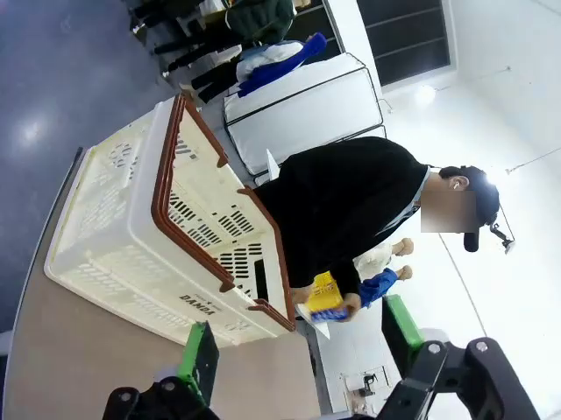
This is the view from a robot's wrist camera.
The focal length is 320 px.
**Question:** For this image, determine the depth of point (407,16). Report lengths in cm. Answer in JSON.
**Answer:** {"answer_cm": 367.7}

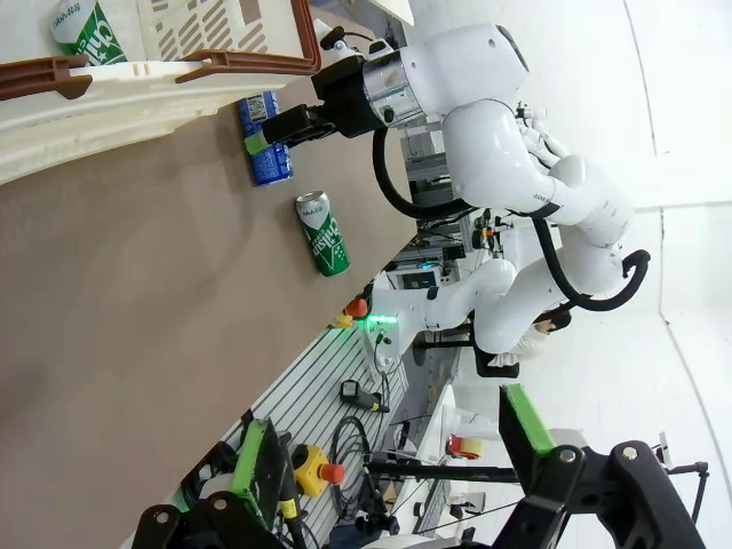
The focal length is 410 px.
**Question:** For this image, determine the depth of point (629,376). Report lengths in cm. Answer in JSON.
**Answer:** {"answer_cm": 361.3}

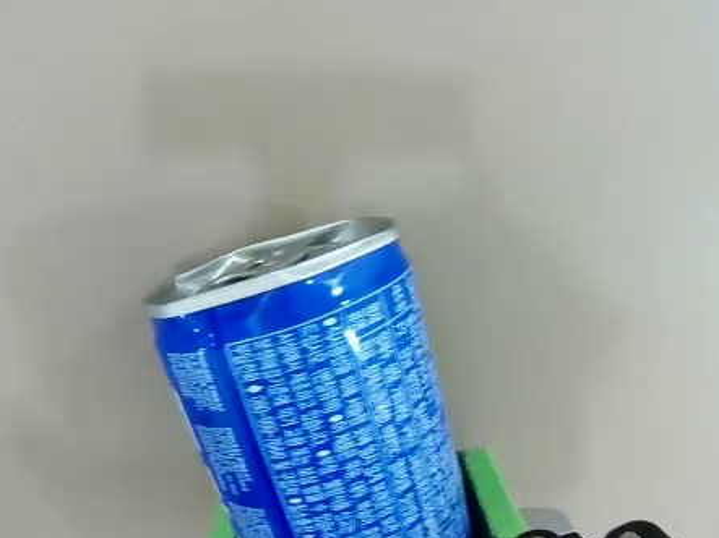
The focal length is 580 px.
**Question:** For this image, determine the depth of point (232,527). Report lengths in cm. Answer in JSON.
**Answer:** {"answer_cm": 10.6}

